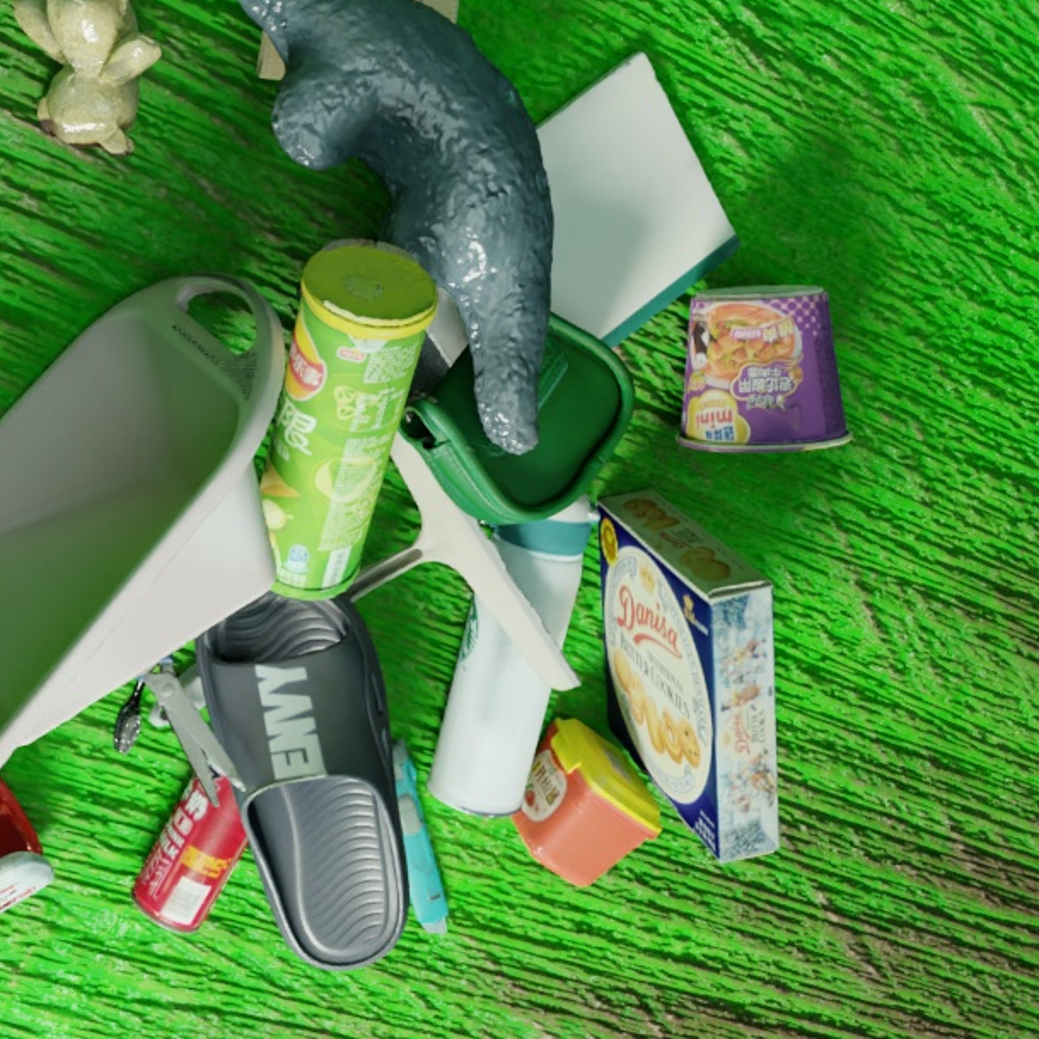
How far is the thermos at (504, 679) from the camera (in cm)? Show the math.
Edge pixels: (582, 497), (500, 816)
Actual span across the view ~ 21.7 cm
Span in the image = sqrt((582 - 500)**2 + (816 - 497)**2) = 329 px
Focal length ~ 1570 px
Distance from the camera = focal length * actual span / span in the image = 1570 * 21.7 / 329 = 103.6 cm
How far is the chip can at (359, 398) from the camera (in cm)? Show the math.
Edge pixels: (377, 243), (307, 600)
Actual span across the view ~ 20.2 cm
Span in the image = sqrt((377 - 307)**2 + (600 - 243)**2) = 364 px
Distance from the camera = focal length * actual span / span in the image = 1570 * 20.2 / 364 = 87.1 cm
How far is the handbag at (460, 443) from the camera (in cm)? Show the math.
Edge pixels: (441, 487), (619, 358)
Actual span across the view ~ 13.1 cm
Span in the image = sqrt((619 - 441)**2 + (487 - 358)**2) = 220 px
Distance from the camera = focal length * actual span / span in the image = 1570 * 13.1 / 220 = 93.5 cm
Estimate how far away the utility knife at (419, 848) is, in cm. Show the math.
Edge pixels: (395, 741), (435, 934)
Actual span across the view ~ 13.6 cm
Span in the image = sqrt((435 - 395)**2 + (934 - 741)**2) = 197 px
Distance from the camera = focal length * actual span / span in the image = 1570 * 13.6 / 197 = 108.4 cm
